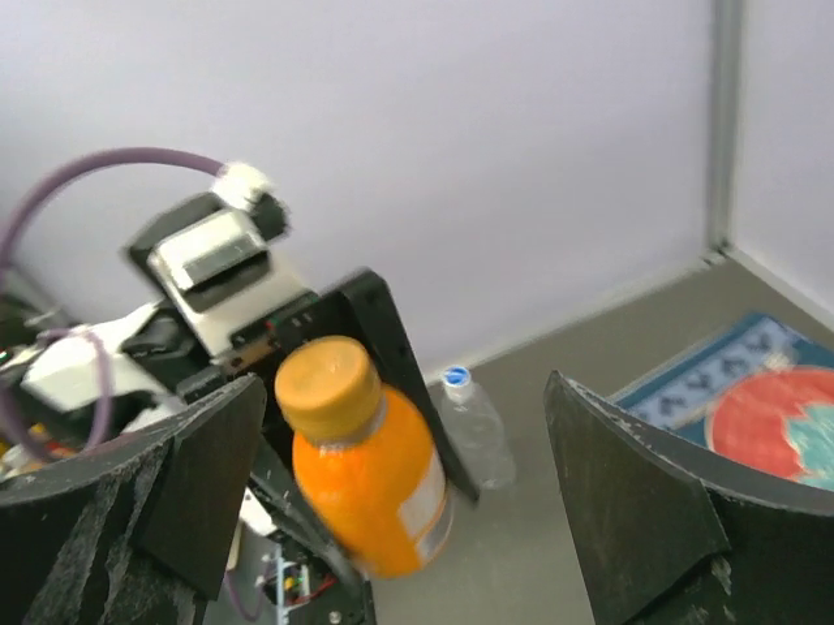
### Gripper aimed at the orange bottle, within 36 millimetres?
No

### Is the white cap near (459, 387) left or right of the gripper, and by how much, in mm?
51 millimetres to the right

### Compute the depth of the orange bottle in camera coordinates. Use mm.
206 millimetres

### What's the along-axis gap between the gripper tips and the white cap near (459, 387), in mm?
222 millimetres

